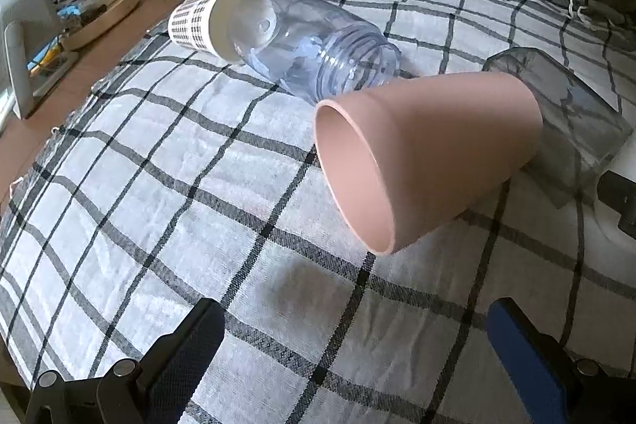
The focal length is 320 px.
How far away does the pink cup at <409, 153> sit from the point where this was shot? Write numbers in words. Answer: Four inches
